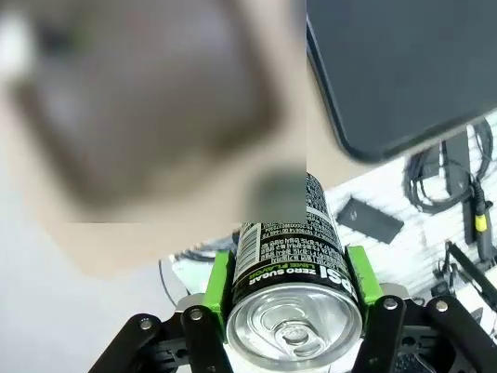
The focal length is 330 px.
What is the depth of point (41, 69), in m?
0.304
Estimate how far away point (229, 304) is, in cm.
11.6
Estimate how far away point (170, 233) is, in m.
0.435
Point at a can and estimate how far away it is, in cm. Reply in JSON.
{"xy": [294, 321], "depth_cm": 11.0}
